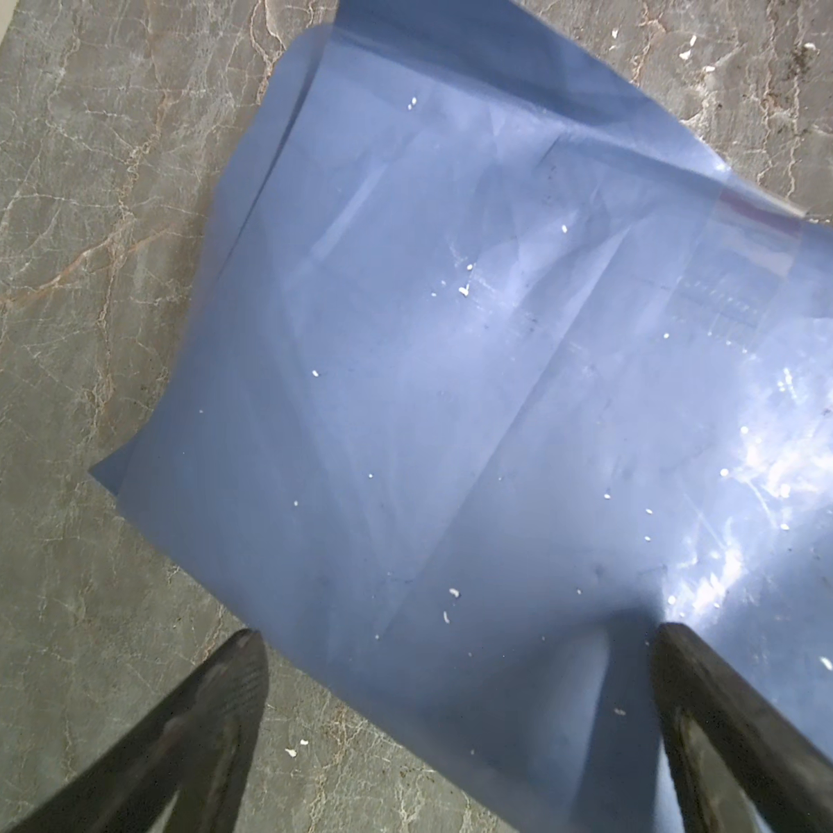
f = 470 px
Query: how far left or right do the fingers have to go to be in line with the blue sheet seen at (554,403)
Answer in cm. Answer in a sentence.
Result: Measured sideways from the fingers, the position of the blue sheet seen at (554,403) is 2.1 centimetres right.
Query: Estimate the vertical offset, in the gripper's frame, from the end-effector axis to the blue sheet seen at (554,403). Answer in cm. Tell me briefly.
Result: Shift 4.0 centimetres up.
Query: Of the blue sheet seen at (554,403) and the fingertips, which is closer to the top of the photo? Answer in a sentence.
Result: The blue sheet seen at (554,403) is nearer the top of the photo than the fingertips.
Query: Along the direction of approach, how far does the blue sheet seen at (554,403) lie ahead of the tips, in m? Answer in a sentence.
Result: The forward offset of the blue sheet seen at (554,403) from the gripper's fingertips along the gripper's axis is 0.031 metres.
